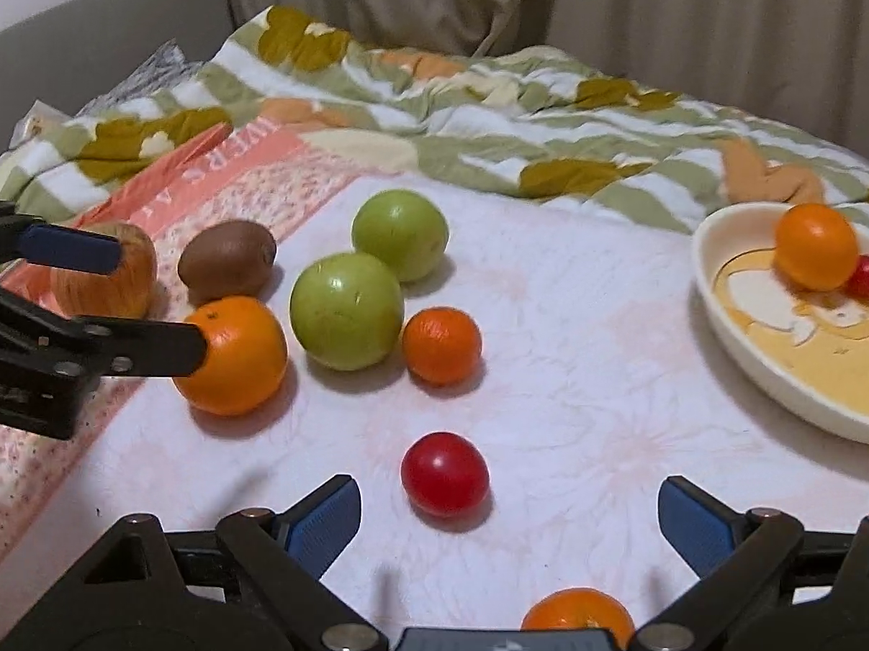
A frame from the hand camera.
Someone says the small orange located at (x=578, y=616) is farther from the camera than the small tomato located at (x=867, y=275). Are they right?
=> no
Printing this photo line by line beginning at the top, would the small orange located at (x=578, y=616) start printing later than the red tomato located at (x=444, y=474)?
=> yes
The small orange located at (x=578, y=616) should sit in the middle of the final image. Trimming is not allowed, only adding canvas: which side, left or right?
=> right
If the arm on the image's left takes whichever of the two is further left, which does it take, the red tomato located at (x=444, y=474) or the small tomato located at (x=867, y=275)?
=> the red tomato
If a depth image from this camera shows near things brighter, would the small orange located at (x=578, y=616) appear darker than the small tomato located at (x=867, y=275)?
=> no
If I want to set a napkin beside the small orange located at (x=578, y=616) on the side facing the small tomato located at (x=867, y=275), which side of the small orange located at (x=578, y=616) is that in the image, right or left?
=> right
